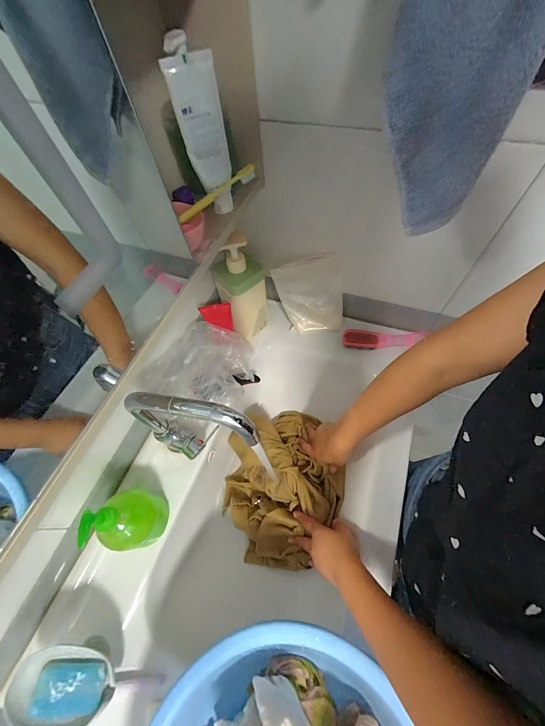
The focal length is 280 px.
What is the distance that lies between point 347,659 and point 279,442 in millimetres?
313

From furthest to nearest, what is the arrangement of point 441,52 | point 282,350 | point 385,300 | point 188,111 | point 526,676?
point 282,350 → point 385,300 → point 188,111 → point 441,52 → point 526,676

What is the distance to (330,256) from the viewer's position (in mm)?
534

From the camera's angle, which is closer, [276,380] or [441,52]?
[441,52]

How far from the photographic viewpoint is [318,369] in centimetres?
67.4

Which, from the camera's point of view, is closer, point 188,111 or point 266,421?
point 188,111

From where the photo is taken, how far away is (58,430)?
1.725 ft

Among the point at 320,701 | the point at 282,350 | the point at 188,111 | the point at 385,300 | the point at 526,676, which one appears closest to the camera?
the point at 526,676

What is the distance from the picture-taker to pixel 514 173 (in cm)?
34.9

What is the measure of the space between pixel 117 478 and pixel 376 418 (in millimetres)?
445

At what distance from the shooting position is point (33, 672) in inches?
13.45

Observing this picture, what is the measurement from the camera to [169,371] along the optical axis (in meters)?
0.505

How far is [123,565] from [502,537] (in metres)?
0.541

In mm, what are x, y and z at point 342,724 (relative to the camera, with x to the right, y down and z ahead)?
(87, 448, 349)

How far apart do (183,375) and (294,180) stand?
1.254 feet

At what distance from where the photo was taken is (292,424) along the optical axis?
2.133 ft

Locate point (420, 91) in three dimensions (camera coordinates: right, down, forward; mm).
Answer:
(132, -242, 251)

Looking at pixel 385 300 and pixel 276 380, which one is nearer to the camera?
pixel 385 300

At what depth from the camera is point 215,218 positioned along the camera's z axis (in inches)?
15.78

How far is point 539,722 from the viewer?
172 millimetres

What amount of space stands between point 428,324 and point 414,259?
0.153 m

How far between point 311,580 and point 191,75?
2.679 ft

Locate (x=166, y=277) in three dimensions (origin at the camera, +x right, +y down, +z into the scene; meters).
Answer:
(-0.277, -0.222, 0.737)
